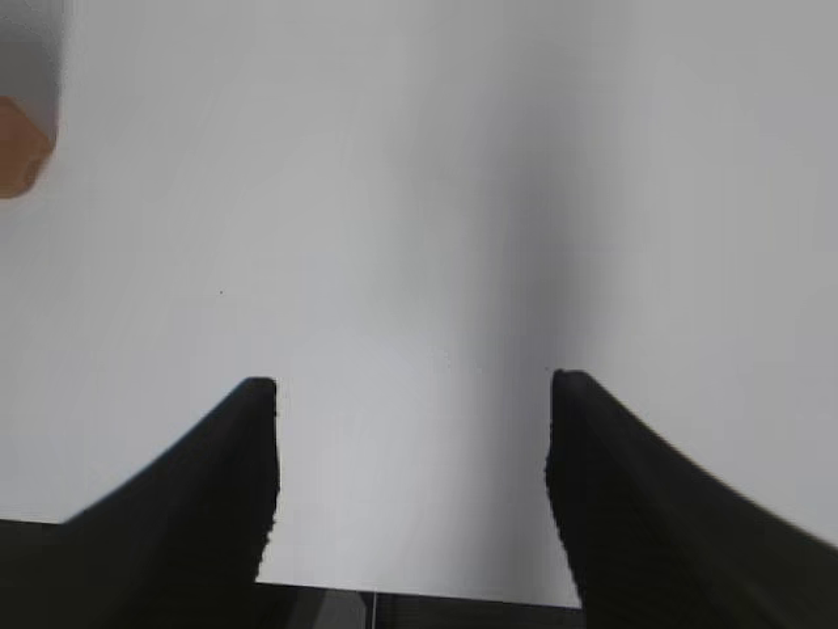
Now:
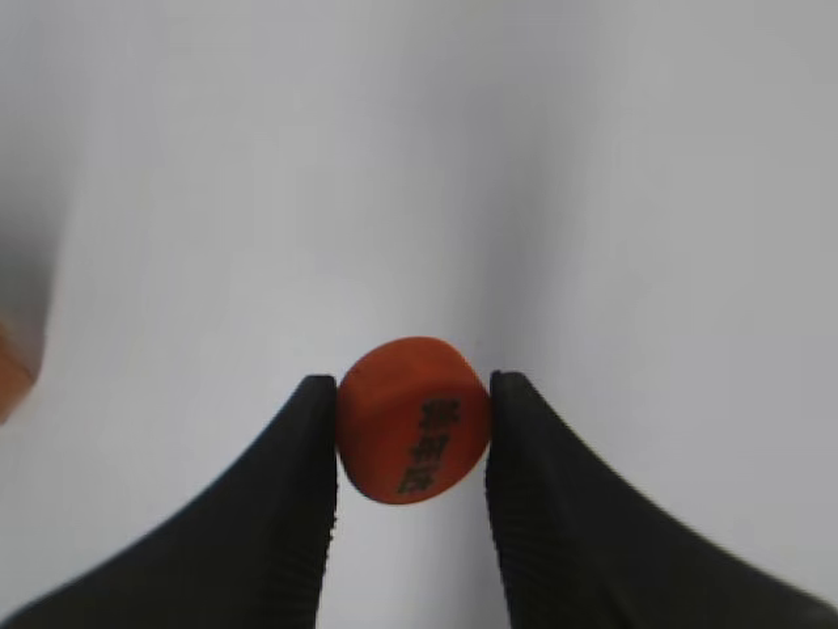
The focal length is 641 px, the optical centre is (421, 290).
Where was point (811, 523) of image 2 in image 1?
[778, 255]
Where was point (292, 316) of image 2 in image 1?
[267, 83]
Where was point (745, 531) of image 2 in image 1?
[711, 265]
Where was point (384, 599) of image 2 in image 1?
[366, 339]
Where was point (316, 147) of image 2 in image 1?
out of view
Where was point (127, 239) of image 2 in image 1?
[119, 22]
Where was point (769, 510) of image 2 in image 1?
[734, 244]
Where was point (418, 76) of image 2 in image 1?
out of view
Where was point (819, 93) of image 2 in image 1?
out of view
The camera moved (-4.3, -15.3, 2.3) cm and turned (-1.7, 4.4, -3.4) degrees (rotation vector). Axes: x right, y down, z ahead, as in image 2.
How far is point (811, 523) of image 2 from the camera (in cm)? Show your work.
In image 1: (778, 255)
Lens distortion: small
Without the rotation = (778, 255) rotated by (1.7, -4.4, 3.4) degrees = (718, 257)
Parallax in y = 257 - 523 = -266 px
Pixels from centre = 257 - 290 = -33 px
Depth = (focal length × move down - pixels from centre × move ahead) / parallax = (641 × (-15.3) - (-33) × 2.3) / (-266) = (-9807.3 - (-75.9)) / (-266) = -9731.4 / (-266) = 36.6 cm
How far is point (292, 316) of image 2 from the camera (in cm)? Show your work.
In image 1: (267, 83)
Lens distortion: small
Without the rotation = (267, 83) rotated by (1.7, -4.4, 3.4) degrees = (226, 47)
Parallax in y = 47 - 316 = -269 px
Pixels from centre = 47 - 290 = -243 px
Depth = (focal length × move down - pixels from centre × move ahead) / parallax = (641 × (-15.3) - (-243) × 2.3) / (-269) = (-9807.3 - (-558.9)) / (-269) = -9248.4 / (-269) = 34.4 cm
